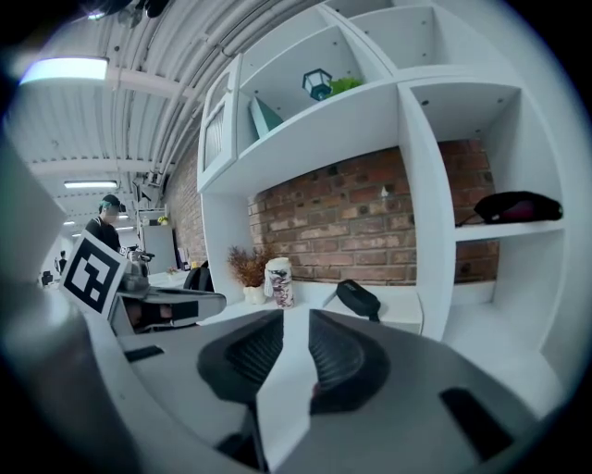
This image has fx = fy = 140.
[request] How distant is the spot at x=215, y=162 from the spot at x=169, y=218, in centimeters? Roughly is fine. Don't use digits.
[reply] Two hundred eighty centimetres.
[request] If I'm looking through this camera, how far away is the spot at x=215, y=162, in centimeters? Roughly is fine. Don't use digits.
[reply] Thirty-nine centimetres.
[request] Along the viewing direction, how far away is the spot at x=385, y=317, in centimeters? Roughly is fine. Don't use digits.
[reply] Twenty-five centimetres.
[request] Measure how far the spot at x=390, y=325 and the spot at x=372, y=198 are from each other. Measure in centimeters. Roughly is fine. Don't use digits.
[reply] Thirty-nine centimetres.
[request] Give the depth of the spot at x=372, y=198 relative to the camera. Measure in centimeters. Roughly is fine. Don't use digits.
[reply] Forty-five centimetres.
